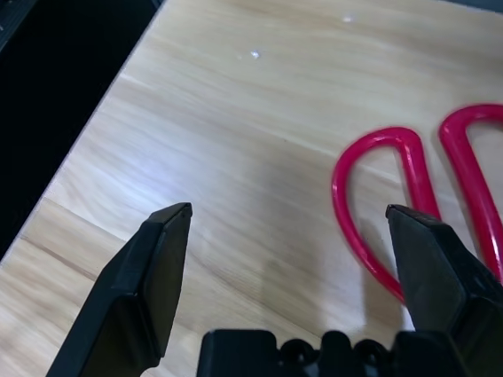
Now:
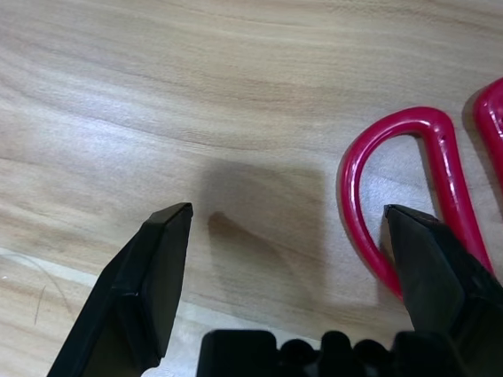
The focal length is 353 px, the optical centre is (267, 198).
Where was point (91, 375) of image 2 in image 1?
on the gripper
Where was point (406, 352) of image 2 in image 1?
on the gripper
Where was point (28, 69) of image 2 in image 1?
[208, 238]
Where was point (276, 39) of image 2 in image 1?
hidden
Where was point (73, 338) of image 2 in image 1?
on the gripper
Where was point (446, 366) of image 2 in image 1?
on the gripper
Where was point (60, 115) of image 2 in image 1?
[230, 292]
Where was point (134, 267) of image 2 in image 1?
on the gripper
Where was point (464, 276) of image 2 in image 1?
on the gripper
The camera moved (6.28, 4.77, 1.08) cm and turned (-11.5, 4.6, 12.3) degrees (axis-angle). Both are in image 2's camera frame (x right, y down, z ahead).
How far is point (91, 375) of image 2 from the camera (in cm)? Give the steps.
Match in image 1: it moves with the camera, so can't triangulate
Depth ≈ 6.5 cm
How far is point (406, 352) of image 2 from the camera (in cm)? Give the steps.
Match in image 1: it moves with the camera, so can't triangulate
Depth ≈ 6.1 cm
